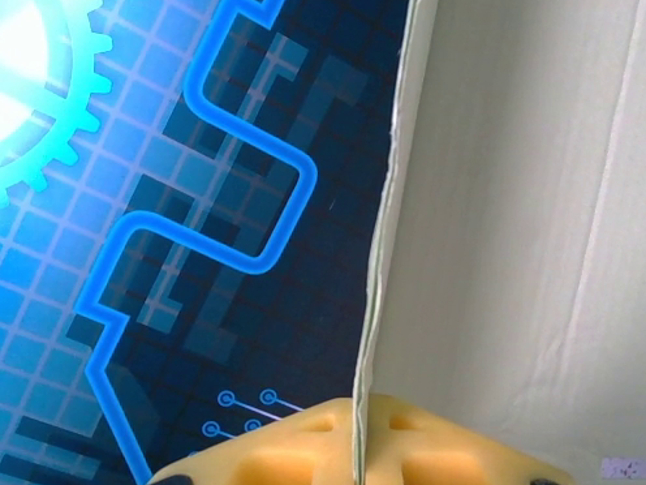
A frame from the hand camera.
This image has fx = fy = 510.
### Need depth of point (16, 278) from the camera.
~48.8 cm

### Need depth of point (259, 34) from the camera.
~47.6 cm

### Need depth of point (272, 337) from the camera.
~52.7 cm

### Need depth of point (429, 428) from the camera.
~7.7 cm

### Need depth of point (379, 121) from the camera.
~50.2 cm

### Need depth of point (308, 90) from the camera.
~48.9 cm

